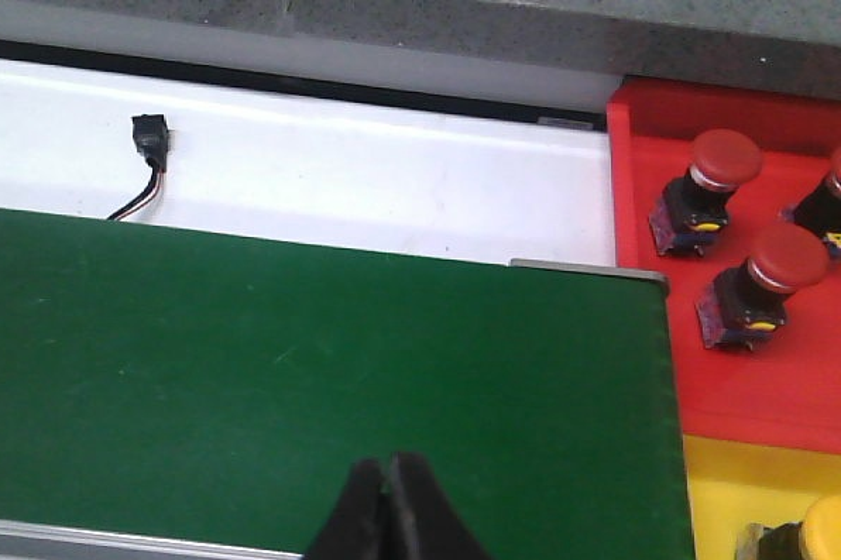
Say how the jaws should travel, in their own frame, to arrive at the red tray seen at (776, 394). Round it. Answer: right: 21 centimeters, then down: 10 centimeters, then forward: 25 centimeters
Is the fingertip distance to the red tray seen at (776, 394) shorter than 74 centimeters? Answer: yes
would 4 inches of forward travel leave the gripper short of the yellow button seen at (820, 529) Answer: yes
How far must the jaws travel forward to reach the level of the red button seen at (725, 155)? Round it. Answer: 28 centimeters
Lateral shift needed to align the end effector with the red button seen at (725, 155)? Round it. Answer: right: 18 centimeters
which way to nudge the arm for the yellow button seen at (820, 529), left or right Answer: right
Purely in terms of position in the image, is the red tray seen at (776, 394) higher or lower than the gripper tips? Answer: higher
